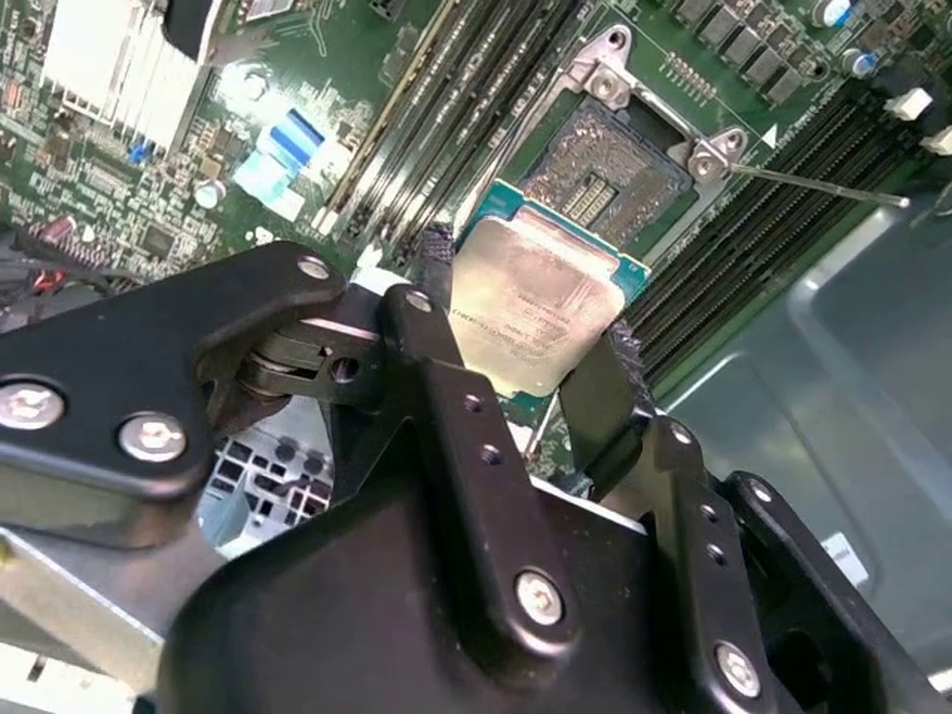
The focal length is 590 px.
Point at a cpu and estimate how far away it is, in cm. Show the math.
Location: (546, 287)
Endpoints: (453, 259), (594, 341)
Size in pixels = √((594 - 453)² + (341 - 259)²) = 163 px
Real size ≈ 4.2 cm
Distance from the camera = focal length · real size / size in pixels = 590 · 4.2 / 163 = 15.2 cm
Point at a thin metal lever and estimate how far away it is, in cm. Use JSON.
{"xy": [821, 185], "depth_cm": 21.3}
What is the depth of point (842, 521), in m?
0.175
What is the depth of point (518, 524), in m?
0.070
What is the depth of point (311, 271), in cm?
10.4
